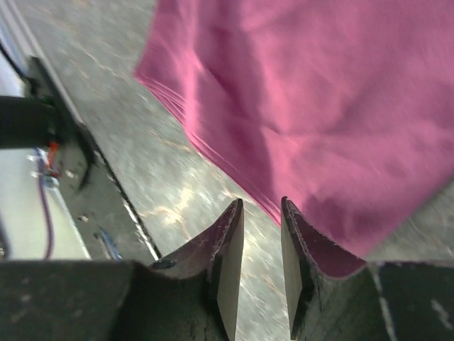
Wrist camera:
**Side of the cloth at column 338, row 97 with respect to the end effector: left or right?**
My answer: right.

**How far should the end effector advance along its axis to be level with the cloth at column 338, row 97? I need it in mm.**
Approximately 55 mm.

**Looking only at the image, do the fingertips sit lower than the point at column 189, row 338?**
No.

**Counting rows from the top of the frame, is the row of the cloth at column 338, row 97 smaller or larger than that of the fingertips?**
The row number is smaller for the cloth at column 338, row 97.

